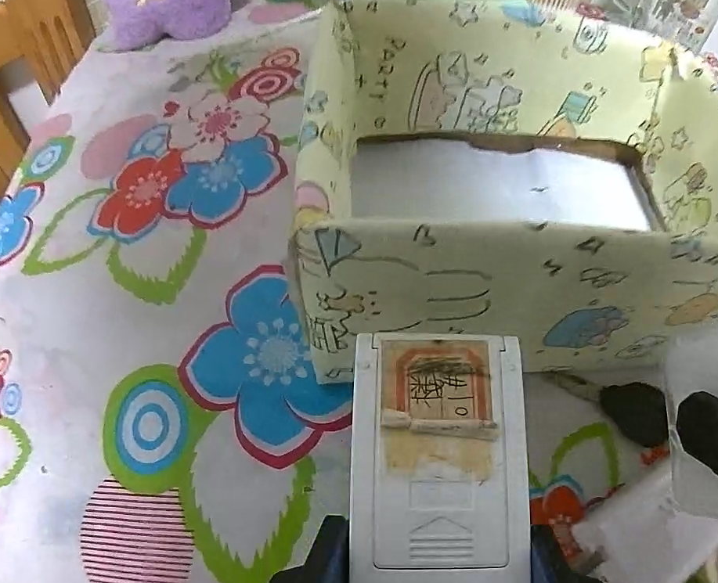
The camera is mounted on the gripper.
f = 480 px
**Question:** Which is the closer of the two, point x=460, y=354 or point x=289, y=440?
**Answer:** In the depth comparison of point x=460, y=354 and point x=289, y=440, the closer one is point x=460, y=354.

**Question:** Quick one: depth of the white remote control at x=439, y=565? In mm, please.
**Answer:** The range from the camera to the white remote control at x=439, y=565 is 94 mm.

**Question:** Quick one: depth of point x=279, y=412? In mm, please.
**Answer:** The distance between the lens and point x=279, y=412 is 193 mm.

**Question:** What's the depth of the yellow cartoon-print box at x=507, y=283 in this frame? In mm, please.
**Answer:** The camera depth at the yellow cartoon-print box at x=507, y=283 is 132 mm.

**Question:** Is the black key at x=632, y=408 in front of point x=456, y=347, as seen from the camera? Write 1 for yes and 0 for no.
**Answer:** 0

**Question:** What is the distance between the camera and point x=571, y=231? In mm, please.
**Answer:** The camera's distance to point x=571, y=231 comes out to 117 mm.

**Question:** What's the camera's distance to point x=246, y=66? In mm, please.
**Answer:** In camera coordinates, point x=246, y=66 has a depth of 345 mm.

